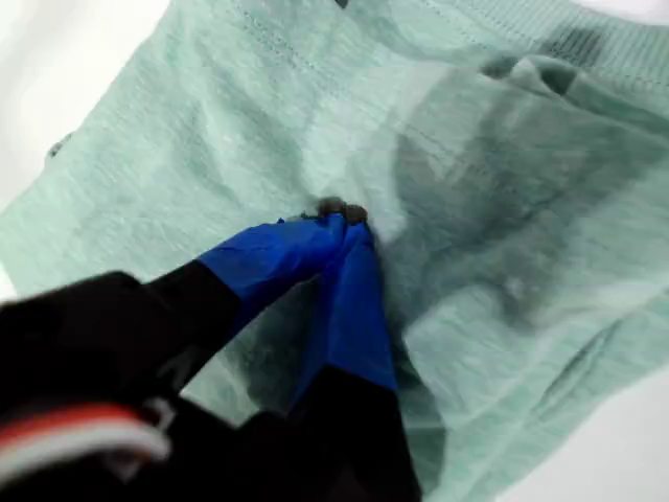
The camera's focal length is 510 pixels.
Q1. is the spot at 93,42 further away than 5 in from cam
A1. Yes.

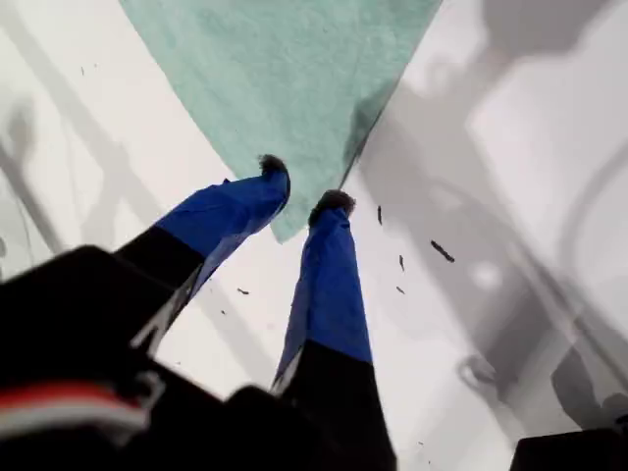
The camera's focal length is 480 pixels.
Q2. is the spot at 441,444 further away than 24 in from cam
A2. No.

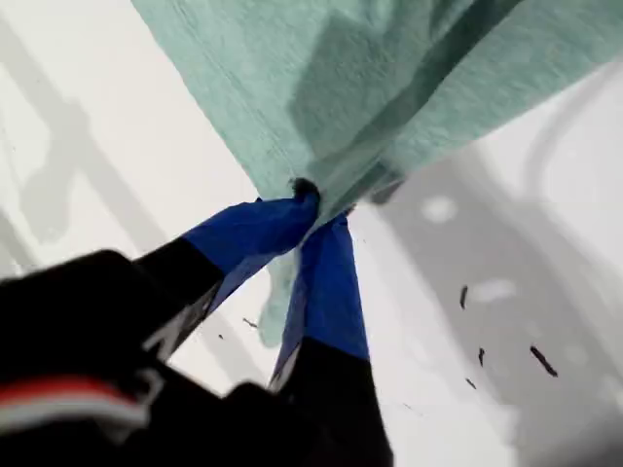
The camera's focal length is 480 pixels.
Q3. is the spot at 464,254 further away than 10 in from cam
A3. No.

